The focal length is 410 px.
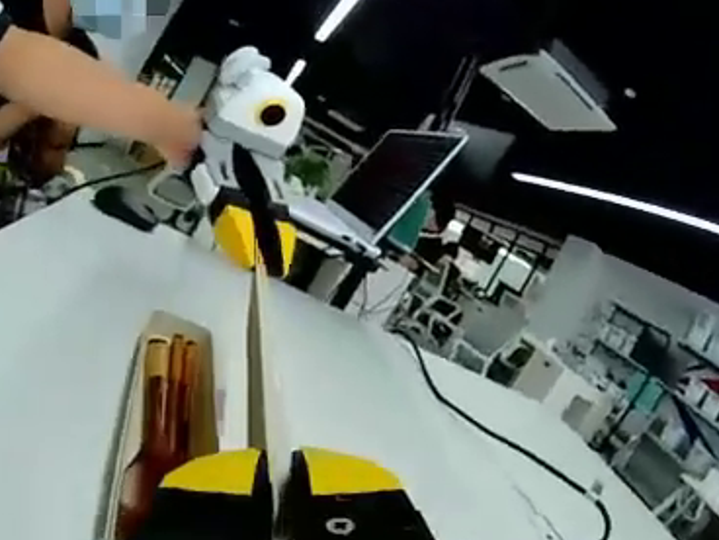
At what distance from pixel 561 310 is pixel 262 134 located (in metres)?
5.800

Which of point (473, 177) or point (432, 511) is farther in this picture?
point (473, 177)

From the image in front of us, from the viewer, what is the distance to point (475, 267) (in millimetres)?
5084

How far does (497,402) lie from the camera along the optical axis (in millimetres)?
744

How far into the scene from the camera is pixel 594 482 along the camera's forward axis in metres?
0.344

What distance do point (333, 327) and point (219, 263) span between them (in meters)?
0.190

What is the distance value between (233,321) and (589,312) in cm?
564.4

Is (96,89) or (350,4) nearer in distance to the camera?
(96,89)

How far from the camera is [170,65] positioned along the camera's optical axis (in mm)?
4809

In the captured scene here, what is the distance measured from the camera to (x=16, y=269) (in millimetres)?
242

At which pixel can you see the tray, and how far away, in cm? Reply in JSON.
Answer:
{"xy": [133, 411], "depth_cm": 20.7}

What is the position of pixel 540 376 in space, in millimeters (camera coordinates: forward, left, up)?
(3022, -1478, -838)

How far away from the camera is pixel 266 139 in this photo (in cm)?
34.1

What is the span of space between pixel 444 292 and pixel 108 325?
426.9 centimetres

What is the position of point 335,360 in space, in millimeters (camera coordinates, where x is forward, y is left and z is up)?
(486, 28, -109)

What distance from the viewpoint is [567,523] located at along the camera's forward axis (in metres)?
0.389

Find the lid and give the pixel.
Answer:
[254, 362]

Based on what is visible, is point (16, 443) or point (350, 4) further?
point (350, 4)

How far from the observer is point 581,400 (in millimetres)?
3102

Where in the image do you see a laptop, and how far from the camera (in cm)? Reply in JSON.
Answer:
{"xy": [387, 186], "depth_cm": 74.9}
